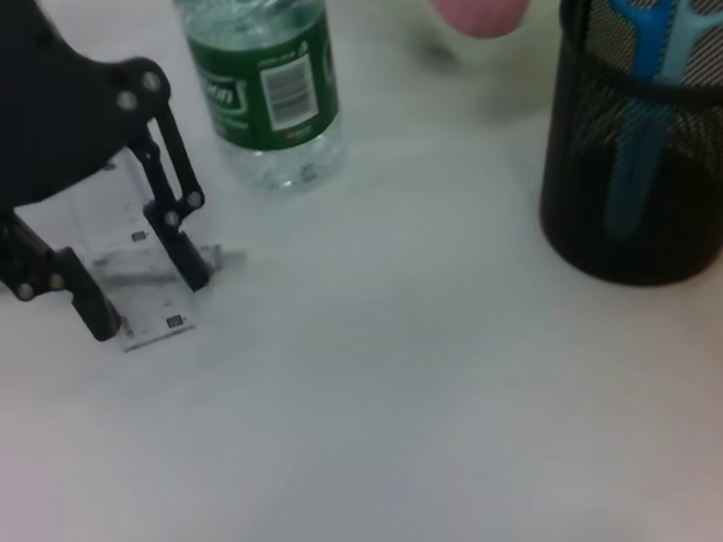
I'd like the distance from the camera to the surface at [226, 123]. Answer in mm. 355
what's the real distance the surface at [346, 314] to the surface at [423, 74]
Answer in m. 0.158
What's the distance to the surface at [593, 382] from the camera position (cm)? 30.8
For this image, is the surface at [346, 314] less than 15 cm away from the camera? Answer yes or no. no
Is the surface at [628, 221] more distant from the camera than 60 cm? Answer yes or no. no
